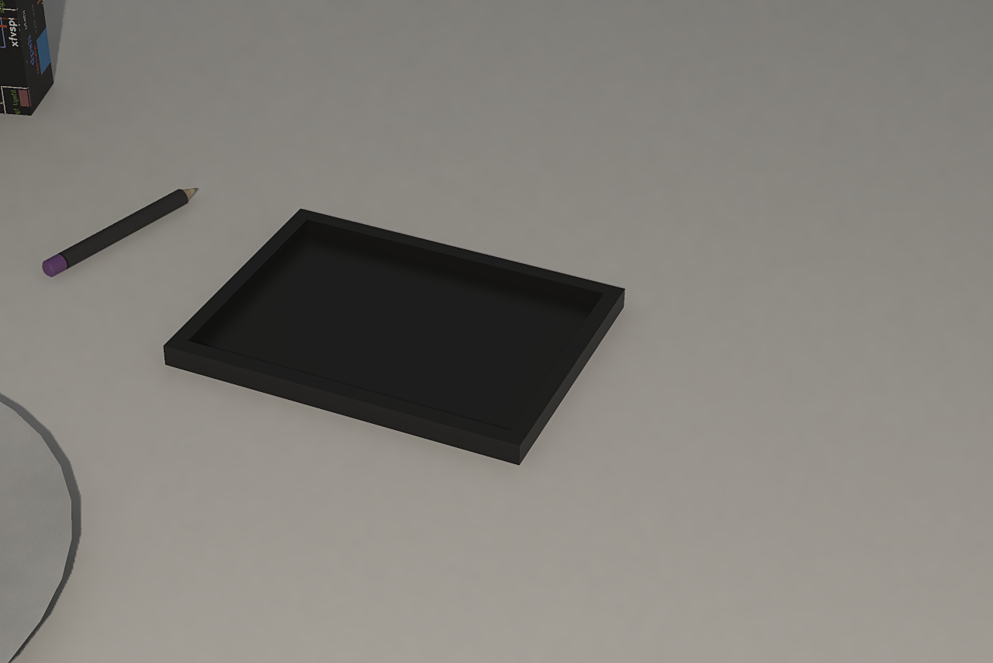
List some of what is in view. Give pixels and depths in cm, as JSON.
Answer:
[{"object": "pen", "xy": [116, 231], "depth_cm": 87.0}]

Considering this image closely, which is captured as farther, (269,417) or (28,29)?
(28,29)

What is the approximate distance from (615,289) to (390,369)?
0.374ft

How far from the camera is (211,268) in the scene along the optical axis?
2.817 ft

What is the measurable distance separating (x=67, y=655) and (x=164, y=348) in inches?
6.91

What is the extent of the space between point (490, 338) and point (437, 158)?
167 millimetres

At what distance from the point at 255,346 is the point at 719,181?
26.8cm

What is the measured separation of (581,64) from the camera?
40.86 inches

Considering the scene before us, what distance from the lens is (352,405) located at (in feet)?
2.505

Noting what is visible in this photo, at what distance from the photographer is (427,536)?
708mm

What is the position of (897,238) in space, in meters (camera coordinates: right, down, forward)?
(0.195, -0.045, 0.892)

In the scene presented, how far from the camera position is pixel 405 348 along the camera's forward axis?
803mm

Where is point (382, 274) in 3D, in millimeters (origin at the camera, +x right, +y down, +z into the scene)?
(-53, -26, 852)

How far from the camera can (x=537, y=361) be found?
79.8 centimetres

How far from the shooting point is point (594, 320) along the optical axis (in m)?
0.812

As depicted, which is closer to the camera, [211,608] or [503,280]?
[211,608]

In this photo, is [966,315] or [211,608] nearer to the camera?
[211,608]

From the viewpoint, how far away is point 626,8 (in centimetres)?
109.8
